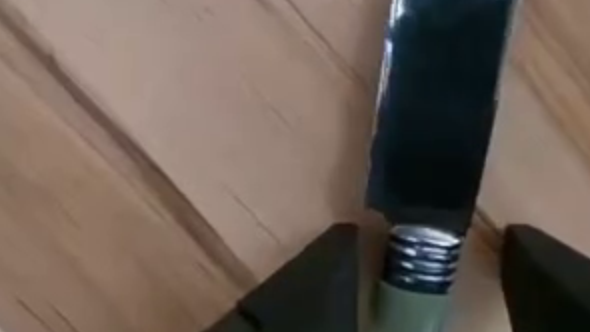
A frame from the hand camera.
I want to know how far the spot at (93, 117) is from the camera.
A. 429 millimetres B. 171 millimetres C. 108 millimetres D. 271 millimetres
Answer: C.
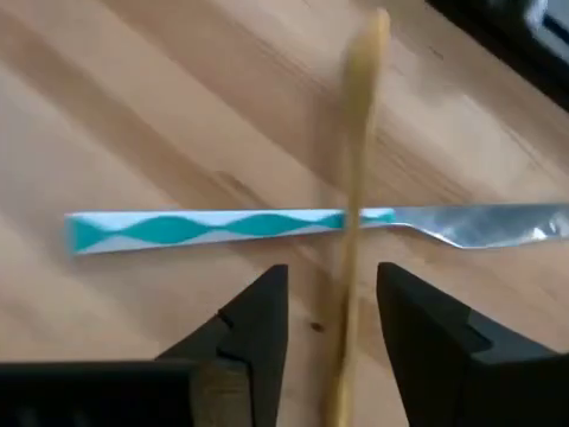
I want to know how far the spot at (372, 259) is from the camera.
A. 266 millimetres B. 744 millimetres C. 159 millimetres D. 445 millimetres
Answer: C.
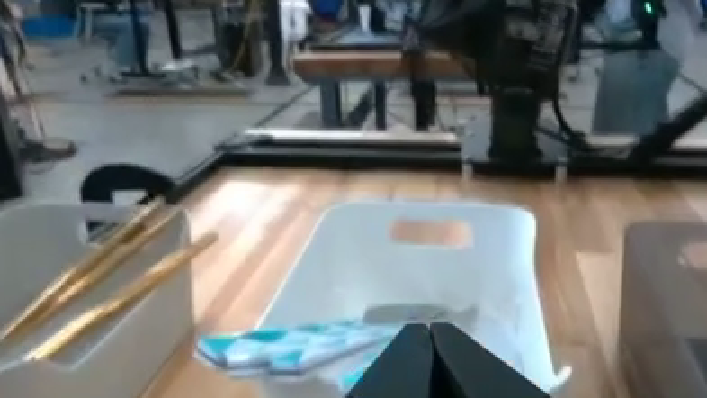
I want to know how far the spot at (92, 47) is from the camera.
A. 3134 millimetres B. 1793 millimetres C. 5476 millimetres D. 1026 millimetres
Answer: C.
